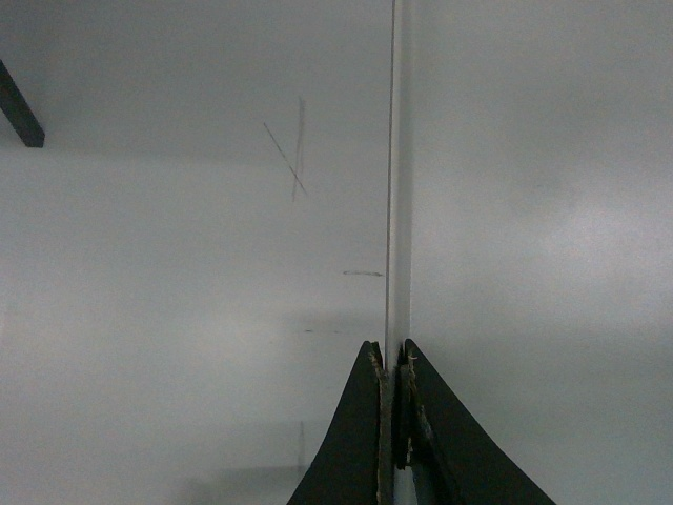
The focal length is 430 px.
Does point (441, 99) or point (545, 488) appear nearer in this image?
point (545, 488)

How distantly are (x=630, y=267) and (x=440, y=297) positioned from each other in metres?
0.057

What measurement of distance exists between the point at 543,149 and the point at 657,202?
0.041 m

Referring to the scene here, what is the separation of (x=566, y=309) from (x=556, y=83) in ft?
0.217

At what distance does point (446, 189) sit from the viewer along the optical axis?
0.384 ft

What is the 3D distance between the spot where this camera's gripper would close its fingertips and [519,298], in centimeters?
4.0

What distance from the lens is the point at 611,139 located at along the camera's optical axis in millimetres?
122

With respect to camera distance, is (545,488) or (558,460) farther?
(558,460)

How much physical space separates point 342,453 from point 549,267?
0.079 metres

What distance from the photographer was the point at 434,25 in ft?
0.419

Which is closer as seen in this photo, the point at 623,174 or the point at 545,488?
the point at 545,488

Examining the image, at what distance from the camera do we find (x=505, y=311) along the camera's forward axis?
0.110m

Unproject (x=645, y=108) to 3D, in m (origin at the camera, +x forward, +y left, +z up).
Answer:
(0.127, -0.090, 0.046)

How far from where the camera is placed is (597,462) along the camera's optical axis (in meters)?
0.108

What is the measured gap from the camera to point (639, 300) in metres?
0.118

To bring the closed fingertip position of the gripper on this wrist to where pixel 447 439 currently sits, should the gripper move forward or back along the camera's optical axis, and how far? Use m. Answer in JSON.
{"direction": "back", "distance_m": 0.031}

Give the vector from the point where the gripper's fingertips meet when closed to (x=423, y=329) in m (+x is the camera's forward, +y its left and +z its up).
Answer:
(0.010, -0.011, 0.004)

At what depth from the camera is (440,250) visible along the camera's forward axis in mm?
115

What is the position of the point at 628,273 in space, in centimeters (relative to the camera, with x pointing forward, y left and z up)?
(11.9, -7.9, -0.4)

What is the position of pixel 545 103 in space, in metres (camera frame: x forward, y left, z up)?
(0.121, -0.057, 0.045)

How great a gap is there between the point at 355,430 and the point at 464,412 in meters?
0.019

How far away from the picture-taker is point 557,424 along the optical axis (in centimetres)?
10.9

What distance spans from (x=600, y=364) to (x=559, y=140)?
63mm

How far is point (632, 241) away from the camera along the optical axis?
0.121 metres

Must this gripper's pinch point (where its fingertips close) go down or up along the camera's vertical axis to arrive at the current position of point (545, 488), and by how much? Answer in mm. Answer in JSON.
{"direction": "down", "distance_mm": 24}
